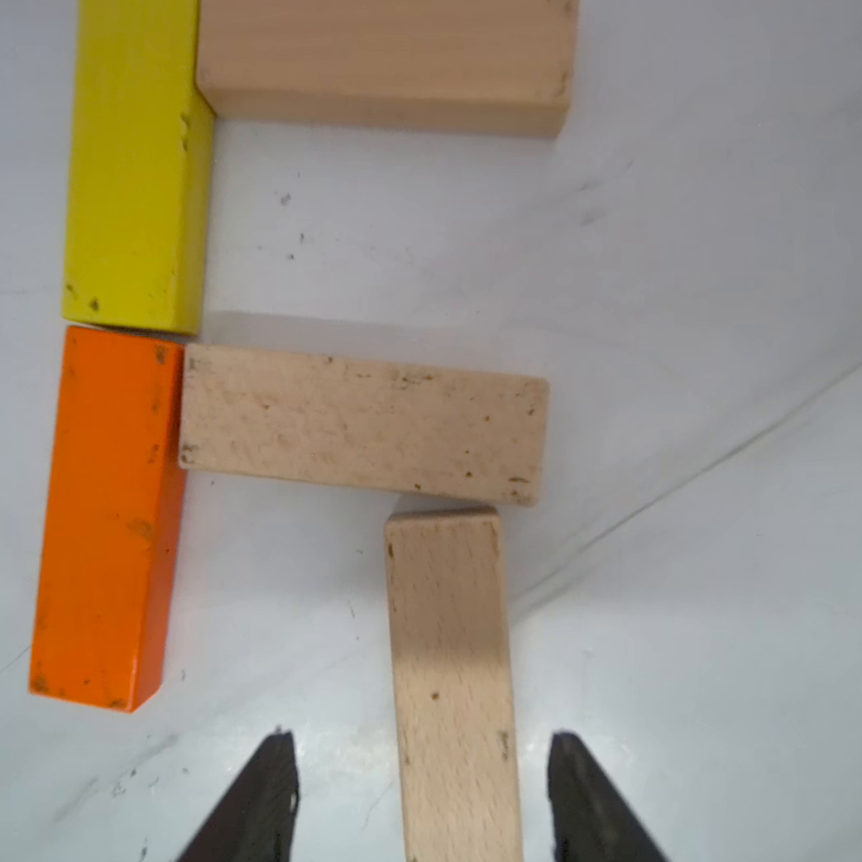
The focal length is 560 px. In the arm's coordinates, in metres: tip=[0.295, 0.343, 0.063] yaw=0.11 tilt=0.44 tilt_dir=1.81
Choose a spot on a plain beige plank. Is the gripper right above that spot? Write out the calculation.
Plain beige plank: pixel (444, 550)
Going straight down, the gripper lands at: (430, 687)
Error right in the image ≈ 0.003 m
Error up in the image ≈ 0.030 m
Image right, in the arm's axes = (cos(yaw), sin(yaw)) = (cos(0.11), sin(0.11)) = (0.994, 0.110)
Image up, in the arm's axes = (-sin(yaw), cos(yaw)) = (-0.110, 0.994)
Move = error right × image right + error up × image up = 0.003 × (0.994, 0.110) + 0.030 × (-0.110, 0.994) = (0.000, 0.030) m
Goal = tip + move = (0.295, 0.343) + (0.000, 0.030) = (0.295, 0.373) m
Length of the move = √(0.000² + 0.030²) = 0.030 m
Lined up (within 0.02 m)? 0.030 ≥ 0.02, so no
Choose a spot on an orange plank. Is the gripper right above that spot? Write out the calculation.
Orange plank: pixel (113, 515)
Going straight down, the gripper lands at: (430, 687)
Error right in the image ≈ -0.074 m
Error up in the image ≈ 0.036 m
Image right, in the arm's axes = (cos(yaw), sin(yaw)) = (cos(0.11), sin(0.11)) = (0.994, 0.110)
Image up, in the arm's axes = (-sin(yaw), cos(yaw)) = (-0.110, 0.994)
Move = error right × image right + error up × image up = -0.074 × (0.994, 0.110) + 0.036 × (-0.110, 0.994) = (-0.078, 0.028) m
Goal = tip + move = (0.295, 0.343) + (-0.078, 0.028) = (0.217, 0.371) m
Length of the move = √((-0.078)² + 0.028²) = 0.083 m
Lined up (within 0.02 m)? 0.083 ≥ 0.02, so no
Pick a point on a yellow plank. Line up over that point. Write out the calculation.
Yellow plank: pixel (141, 112)
Going straight down, the gripper lands at: (430, 687)
Error right in the image ≈ -0.065 m
Error up in the image ≈ 0.123 m
Image right, in the arm's axes = (cos(yaw), sin(yaw)) = (cos(0.11), sin(0.11)) = (0.994, 0.110)
Image up, in the arm's axes = (-sin(yaw), cos(yaw)) = (-0.110, 0.994)
Move = error right × image right + error up × image up = -0.065 × (0.994, 0.110) + 0.123 × (-0.110, 0.994) = (-0.078, 0.115) m
Goal = tip + move = (0.295, 0.343) + (-0.078, 0.115) = (0.217, 0.458) m
Length of the move = √((-0.078)² + 0.115²) = 0.139 m
Lined up to begin with (within 0.02 m)? 0.139 ≥ 0.02, so no
